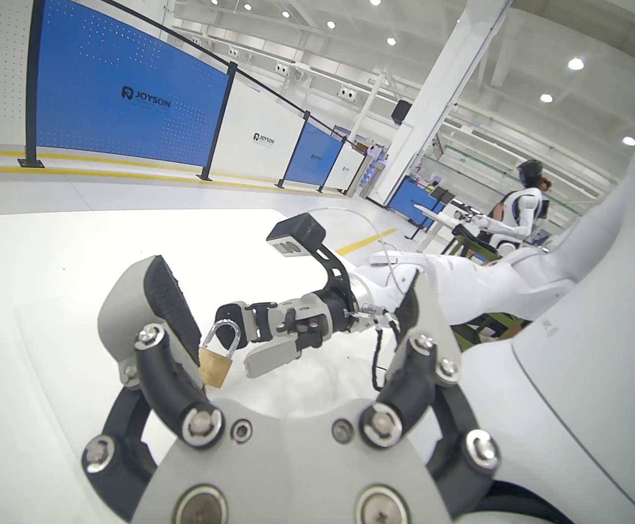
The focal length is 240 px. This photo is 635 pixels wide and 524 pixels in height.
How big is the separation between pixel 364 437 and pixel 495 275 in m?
0.489

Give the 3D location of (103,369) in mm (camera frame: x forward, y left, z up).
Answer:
(240, 244, -123)

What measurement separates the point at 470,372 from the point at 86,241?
0.631 metres

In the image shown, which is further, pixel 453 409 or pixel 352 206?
pixel 352 206

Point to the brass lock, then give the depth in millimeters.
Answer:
[216,367], 264 millimeters

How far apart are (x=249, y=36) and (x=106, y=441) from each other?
30.270 feet

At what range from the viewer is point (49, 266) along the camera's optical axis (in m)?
0.299

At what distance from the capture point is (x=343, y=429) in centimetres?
6.8

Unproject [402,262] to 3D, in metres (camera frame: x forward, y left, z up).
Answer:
(0.406, -0.142, 0.000)

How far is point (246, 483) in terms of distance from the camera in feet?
0.181

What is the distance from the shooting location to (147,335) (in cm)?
8.4

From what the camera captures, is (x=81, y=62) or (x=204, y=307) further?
(x=81, y=62)

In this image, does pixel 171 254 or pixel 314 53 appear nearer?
pixel 171 254

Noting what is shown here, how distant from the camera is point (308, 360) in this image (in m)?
0.404

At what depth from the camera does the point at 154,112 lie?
1908mm

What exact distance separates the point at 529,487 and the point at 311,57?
873.0 cm

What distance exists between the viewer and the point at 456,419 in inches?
3.25

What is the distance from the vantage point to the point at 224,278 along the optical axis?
473 millimetres
